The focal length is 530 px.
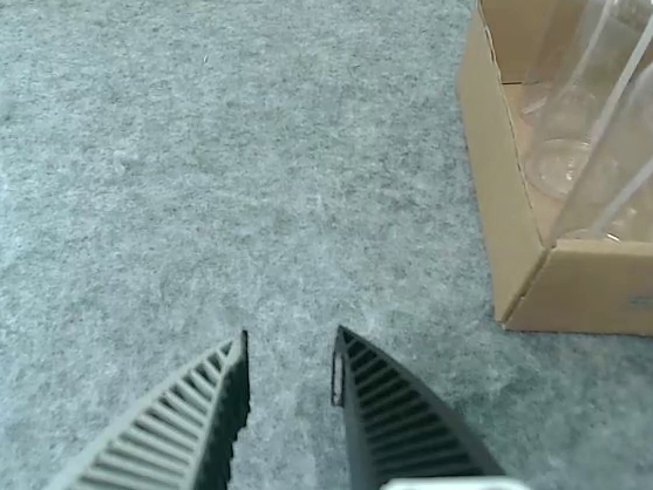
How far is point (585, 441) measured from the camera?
178 millimetres

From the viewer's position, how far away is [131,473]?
8.3 centimetres

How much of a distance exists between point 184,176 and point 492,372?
15.4 cm

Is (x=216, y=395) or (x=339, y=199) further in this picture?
(x=339, y=199)

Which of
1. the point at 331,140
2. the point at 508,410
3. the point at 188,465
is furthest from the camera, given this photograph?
the point at 331,140

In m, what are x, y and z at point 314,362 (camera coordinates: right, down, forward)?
(-0.004, 0.043, 0.193)

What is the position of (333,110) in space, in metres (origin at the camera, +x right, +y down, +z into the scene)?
(0.003, -0.067, 0.266)

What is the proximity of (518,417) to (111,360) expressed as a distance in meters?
0.146

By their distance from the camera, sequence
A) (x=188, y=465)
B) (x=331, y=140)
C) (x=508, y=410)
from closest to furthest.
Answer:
(x=188, y=465), (x=508, y=410), (x=331, y=140)

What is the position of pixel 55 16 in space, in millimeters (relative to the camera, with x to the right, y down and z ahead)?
(-157, -132, 305)

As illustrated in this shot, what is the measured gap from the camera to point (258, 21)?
0.304 m

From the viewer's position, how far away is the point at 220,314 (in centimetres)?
20.3

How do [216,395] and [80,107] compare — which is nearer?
[216,395]

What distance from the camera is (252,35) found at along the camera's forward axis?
11.70 inches

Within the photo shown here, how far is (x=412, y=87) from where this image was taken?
27.7 cm

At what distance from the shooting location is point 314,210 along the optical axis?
0.752ft

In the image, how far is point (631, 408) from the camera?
18.3 cm

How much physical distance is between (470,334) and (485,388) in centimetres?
2.1

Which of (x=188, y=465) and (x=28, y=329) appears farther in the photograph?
(x=28, y=329)

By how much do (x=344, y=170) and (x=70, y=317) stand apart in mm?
130

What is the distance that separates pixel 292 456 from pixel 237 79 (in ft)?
0.627

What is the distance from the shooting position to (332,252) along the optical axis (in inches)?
8.57

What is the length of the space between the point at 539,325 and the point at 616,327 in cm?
2.6
